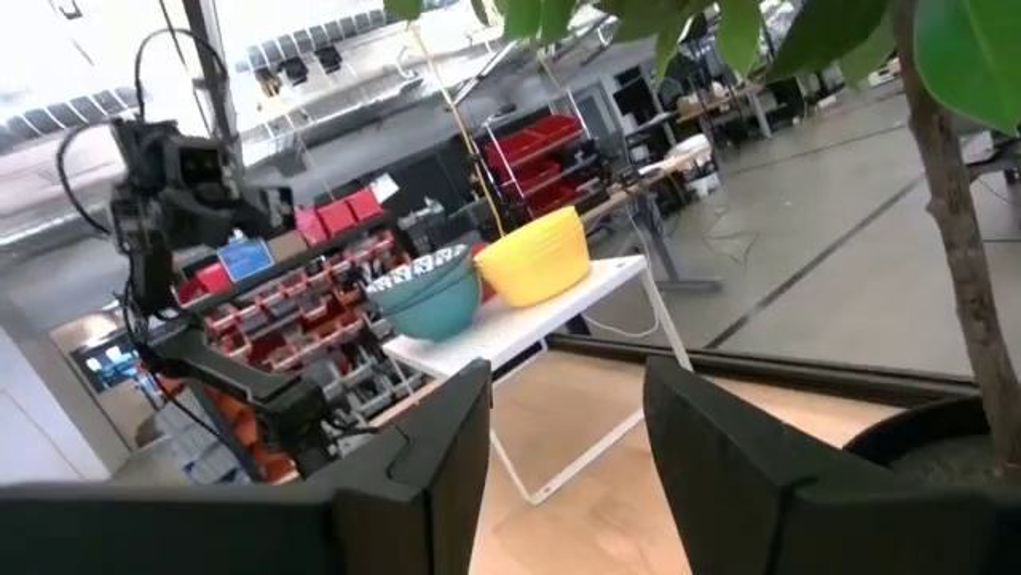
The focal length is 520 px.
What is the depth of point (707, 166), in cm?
324.8
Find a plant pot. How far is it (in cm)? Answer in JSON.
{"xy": [930, 444], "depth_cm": 20.9}
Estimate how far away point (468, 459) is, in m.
0.080
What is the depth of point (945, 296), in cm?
191.9
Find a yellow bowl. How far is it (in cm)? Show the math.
Position in the image: (533, 264)
Endpoints: (491, 285), (584, 238)
Size in the image = sqrt((584 - 491)^2 + (285 - 238)^2) = 104 px
True size ≈ 10.5 cm
Distance from the camera = focal length * true size / size in the image = 520 * 10.5 / 104 = 52.5 cm
